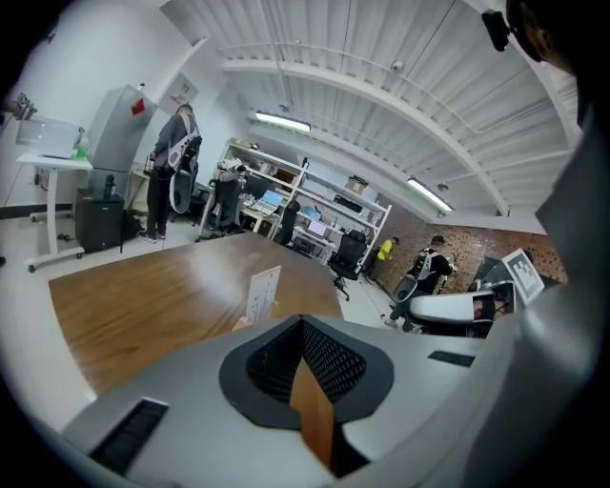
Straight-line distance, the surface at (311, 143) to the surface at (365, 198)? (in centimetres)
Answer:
About 195.2 centimetres.
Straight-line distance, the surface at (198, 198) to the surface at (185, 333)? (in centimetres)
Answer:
About 305.5 centimetres.
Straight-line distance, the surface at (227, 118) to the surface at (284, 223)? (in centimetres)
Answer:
About 281.5 centimetres.
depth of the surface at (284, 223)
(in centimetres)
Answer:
About 190.1 centimetres.
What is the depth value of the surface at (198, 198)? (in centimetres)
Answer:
About 242.3 centimetres.
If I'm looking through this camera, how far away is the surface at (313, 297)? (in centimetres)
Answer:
About 50.9 centimetres.
